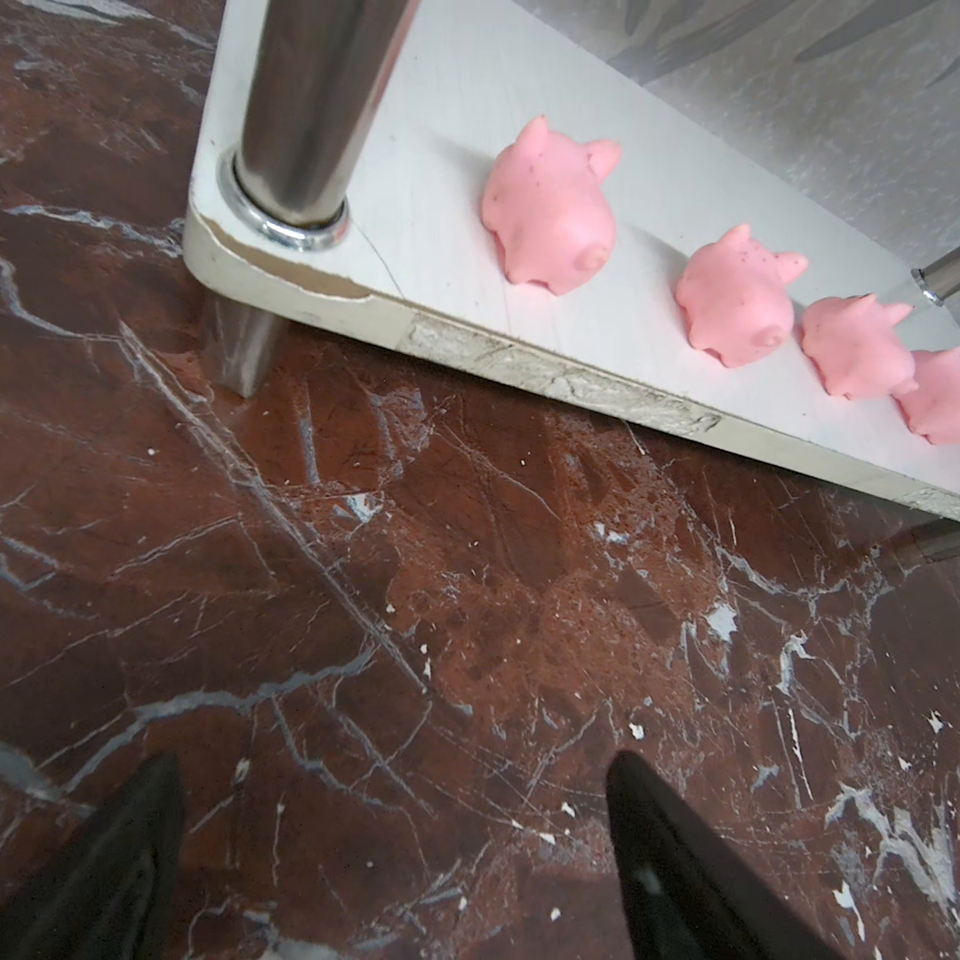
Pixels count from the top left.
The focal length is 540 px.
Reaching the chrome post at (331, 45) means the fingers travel 0.01 m left, 0.11 m up and 0.05 m forward.
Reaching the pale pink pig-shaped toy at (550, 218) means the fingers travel 0.04 m right, 0.08 m up and 0.09 m forward.
